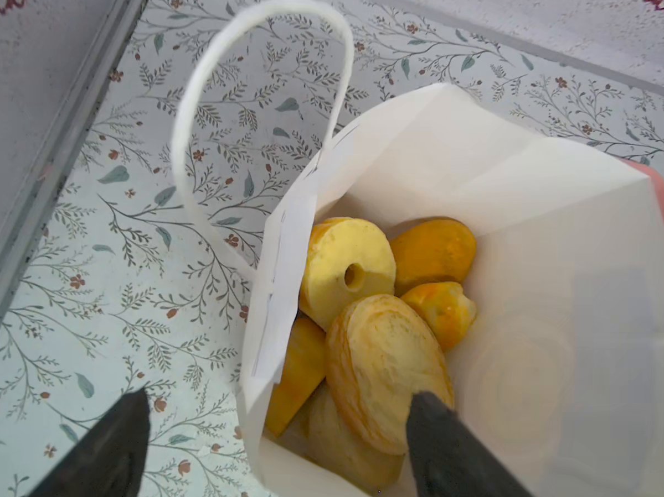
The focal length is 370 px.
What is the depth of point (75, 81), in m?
0.50
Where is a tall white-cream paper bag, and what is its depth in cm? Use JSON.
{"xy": [572, 396], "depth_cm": 20.1}
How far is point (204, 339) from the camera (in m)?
0.38
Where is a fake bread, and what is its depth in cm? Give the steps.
Position in the image: (384, 352)
Opposite edges: (340, 414), (429, 328)
Size in the image = √((429 − 340)² + (414 − 328)²) = 124 px
Real size ≈ 8.3 cm
Depth = focal length × real size ÷ size in the image = 370 × 8.3 ÷ 124 = 24.8 cm
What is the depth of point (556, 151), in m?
0.20
